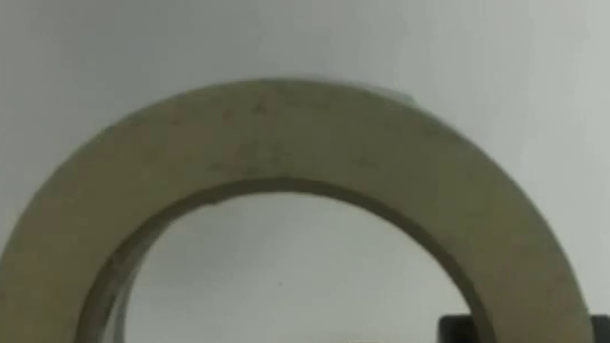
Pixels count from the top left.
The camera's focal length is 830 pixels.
Q1. Distance of the seal tape at pixel <277, 131> from the lens? Round it.
A1. About 0.14 metres.

Q2. What's the distance from my viewpoint to point <169, 309>? Round it.
A2. About 0.40 metres.

Q3. which of point <174, 151> and point <603, 47> does the camera see from farther away
A3. Point <603, 47>.

Q4. please estimate depth for point <70, 330>
Round it.
A4. About 0.15 metres.

Q5. which one closer to camera, point <539, 188> or point <407, 168>?
A5. Point <407, 168>.

Q6. depth of point <453, 67>
Round it.
A6. About 0.35 metres.

Q7. Find the real distance, not the image one, between point <169, 309> and the seal tape at pixel <277, 131>. Round it.
A7. About 0.28 metres.

Q8. how far apart point <539, 188> and point <603, 47>
Round it.
A8. About 0.06 metres.

